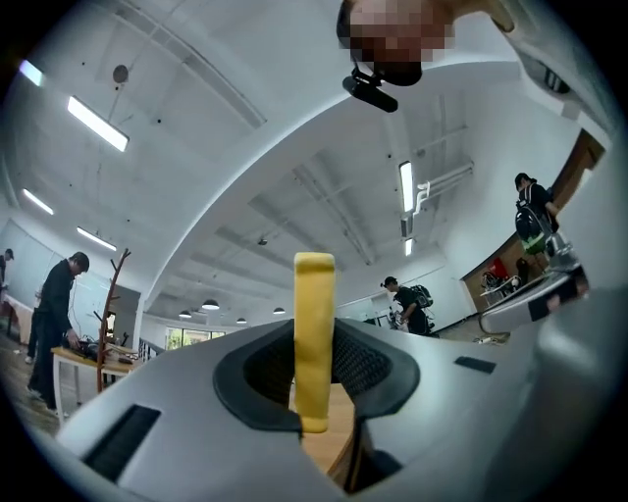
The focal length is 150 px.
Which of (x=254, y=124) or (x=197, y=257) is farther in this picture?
(x=197, y=257)

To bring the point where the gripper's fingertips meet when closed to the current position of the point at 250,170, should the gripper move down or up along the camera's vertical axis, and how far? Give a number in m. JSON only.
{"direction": "up", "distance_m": 0.603}

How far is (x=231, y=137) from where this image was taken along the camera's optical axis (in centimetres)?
175.2

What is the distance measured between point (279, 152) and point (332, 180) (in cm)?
190.3

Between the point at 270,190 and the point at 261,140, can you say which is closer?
the point at 261,140

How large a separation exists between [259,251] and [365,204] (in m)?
3.247

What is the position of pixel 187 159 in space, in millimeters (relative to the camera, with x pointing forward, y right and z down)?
(1797, -2071, -1477)

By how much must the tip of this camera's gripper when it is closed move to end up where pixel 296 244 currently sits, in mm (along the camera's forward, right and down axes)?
(4320, -502, -167)

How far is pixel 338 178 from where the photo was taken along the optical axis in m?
2.564

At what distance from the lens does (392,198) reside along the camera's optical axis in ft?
10.292

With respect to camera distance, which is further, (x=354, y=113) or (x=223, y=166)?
(x=223, y=166)

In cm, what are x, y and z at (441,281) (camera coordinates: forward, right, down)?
(444.4, 473.6, 124.7)

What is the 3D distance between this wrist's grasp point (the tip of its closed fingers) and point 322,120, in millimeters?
1039

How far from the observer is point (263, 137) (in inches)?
69.81

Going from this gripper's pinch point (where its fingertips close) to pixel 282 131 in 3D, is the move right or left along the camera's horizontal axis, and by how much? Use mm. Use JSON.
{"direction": "left", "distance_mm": 444}

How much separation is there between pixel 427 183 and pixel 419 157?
0.520 metres

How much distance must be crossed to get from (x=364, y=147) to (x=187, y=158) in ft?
9.625

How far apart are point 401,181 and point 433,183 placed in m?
0.611

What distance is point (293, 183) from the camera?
267.7 cm

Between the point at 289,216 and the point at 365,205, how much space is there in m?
1.773

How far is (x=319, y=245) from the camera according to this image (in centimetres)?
467.1

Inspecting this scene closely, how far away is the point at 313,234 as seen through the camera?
4160mm

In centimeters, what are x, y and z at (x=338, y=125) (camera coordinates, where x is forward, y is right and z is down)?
(77.6, 15.6, -77.5)

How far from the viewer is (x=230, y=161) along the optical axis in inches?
81.15

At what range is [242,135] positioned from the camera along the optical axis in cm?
177.0

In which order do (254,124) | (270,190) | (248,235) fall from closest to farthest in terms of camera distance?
1. (254,124)
2. (270,190)
3. (248,235)

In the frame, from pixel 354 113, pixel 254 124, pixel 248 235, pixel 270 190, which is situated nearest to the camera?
pixel 354 113
